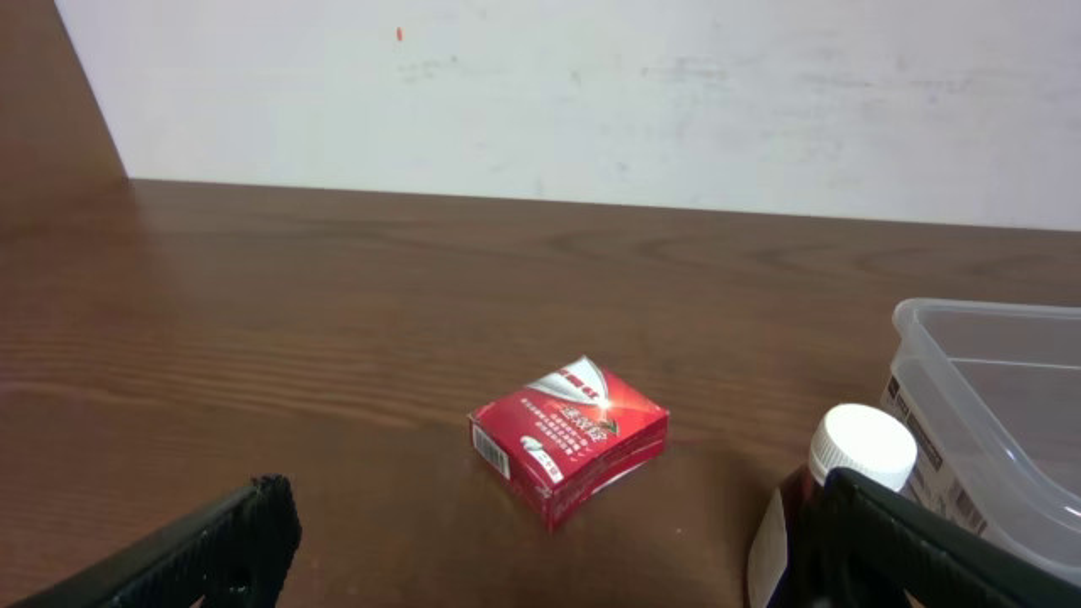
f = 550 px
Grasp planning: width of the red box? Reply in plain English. Around 8.5 cm, I'd say.
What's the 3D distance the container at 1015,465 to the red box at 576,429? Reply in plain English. Looks like 17.8 cm.
